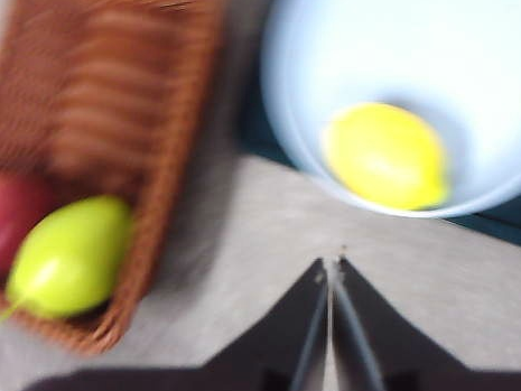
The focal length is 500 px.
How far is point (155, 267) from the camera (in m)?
0.378
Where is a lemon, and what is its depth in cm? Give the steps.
Pixel: (382, 149)
Edge pixels: (325, 156), (445, 156)
Size in pixels = 445 - 325 = 120 px
Actual size ≈ 6.9 cm
Distance from the camera = focal length × actual size / size in pixels = 500 × 6.9 / 120 = 28.8 cm
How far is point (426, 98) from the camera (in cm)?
32.3
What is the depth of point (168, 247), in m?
0.385
